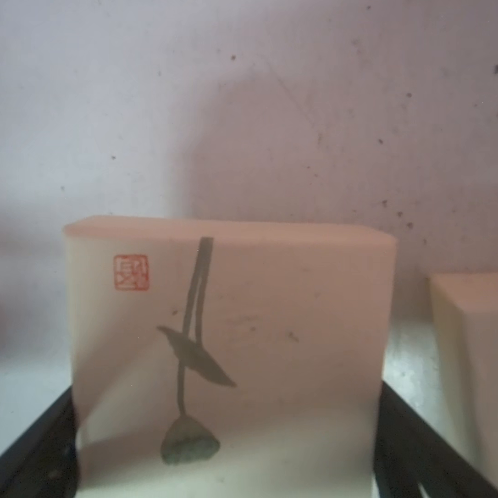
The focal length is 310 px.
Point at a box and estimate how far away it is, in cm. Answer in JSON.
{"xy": [253, 311], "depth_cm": 8.5}
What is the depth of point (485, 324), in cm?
8.4
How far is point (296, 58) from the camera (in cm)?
11.8
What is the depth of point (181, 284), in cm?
8.4
